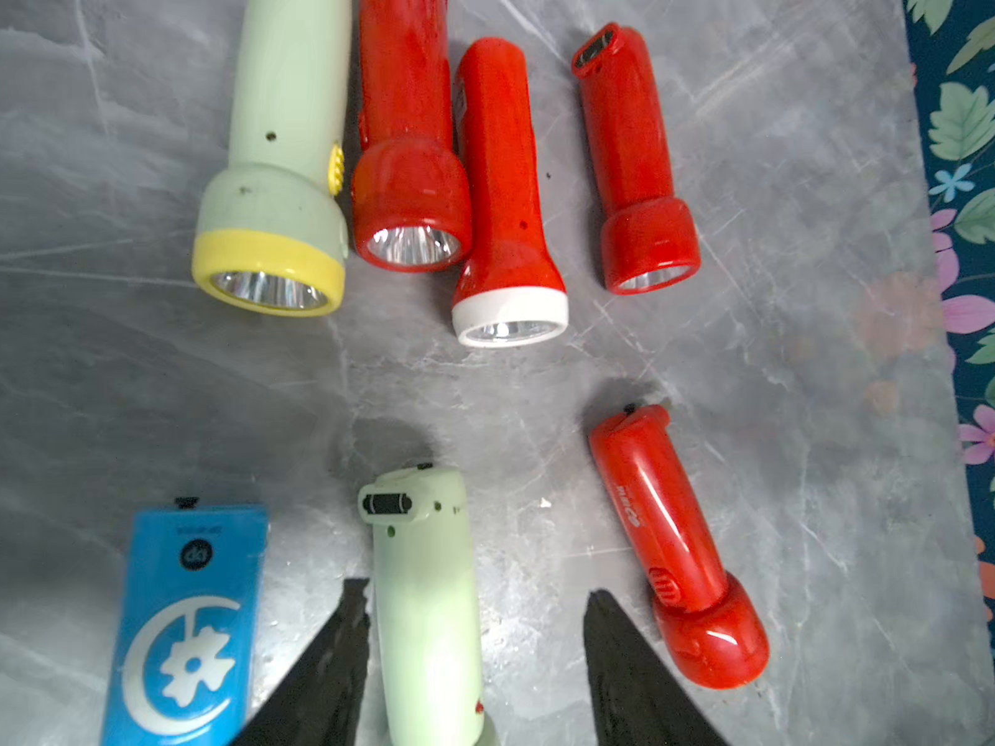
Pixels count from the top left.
Forward distance along the gripper's axis, fingertips to the blue flashlight located at x=186, y=615?
1.2 cm in the pointing direction.

For a straight-on approach to the blue flashlight located at x=186, y=615, what lateral and vertical repositioning does the gripper need first?
Translate 8.2 cm to the left and 1.9 cm down.

Along the approach direction, how far is the pale green flashlight located at x=426, y=582 past the fingertips?
3.4 cm along the approach axis.

Relative to where the hand is now, is the pale green flashlight located at x=426, y=582 left or right?
Left for the pale green flashlight located at x=426, y=582.

